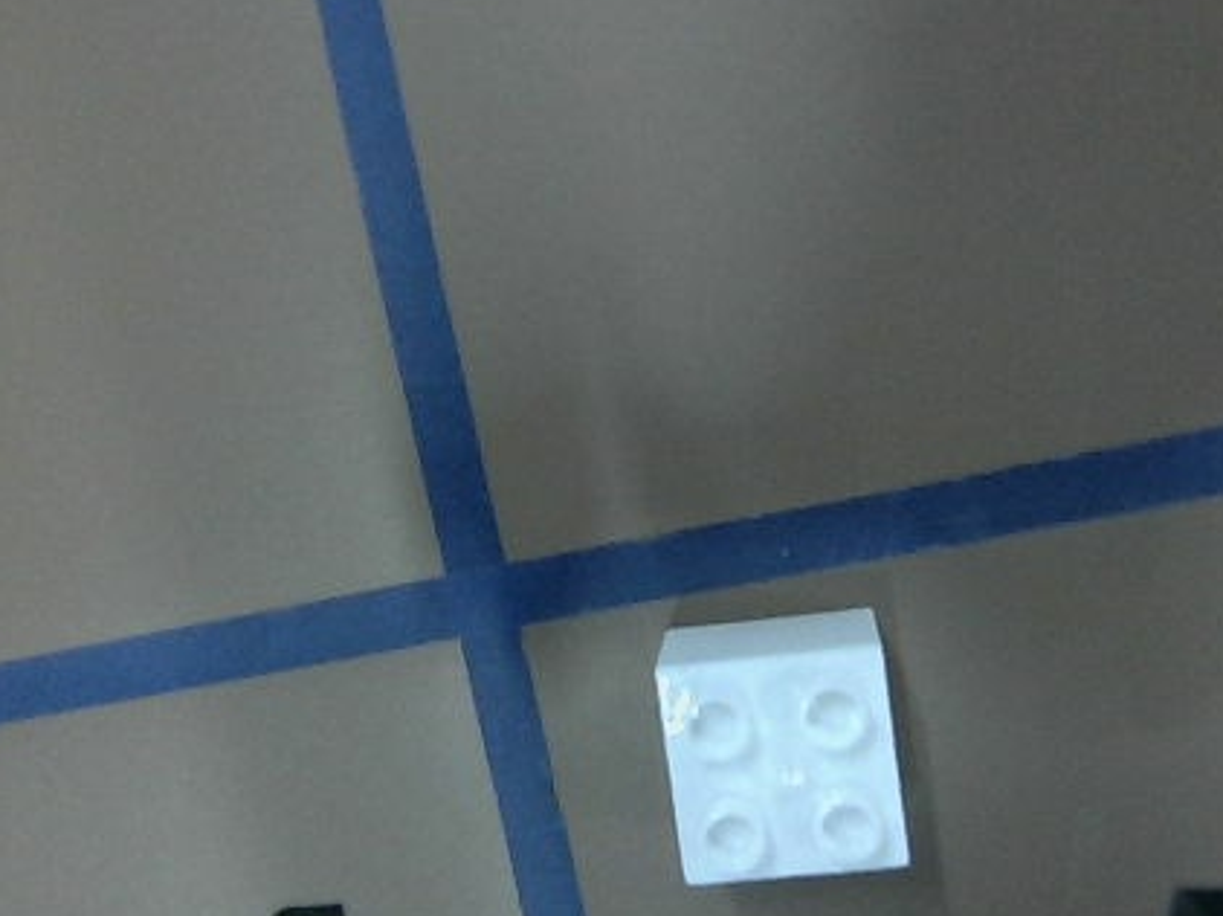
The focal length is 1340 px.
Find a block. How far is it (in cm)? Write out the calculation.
Location: (769, 702)
Endpoints: (765, 621), (795, 877)
Apparent size = √((795 − 765)² + (877 − 621)²) = 258 px
Actual size ≈ 3.5 cm
Distance = focal length × actual size ÷ apparent size = 1340 × 3.5 ÷ 258 = 18.2 cm
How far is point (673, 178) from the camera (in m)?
0.19
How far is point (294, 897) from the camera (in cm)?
21.2
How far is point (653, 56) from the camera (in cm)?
18.9
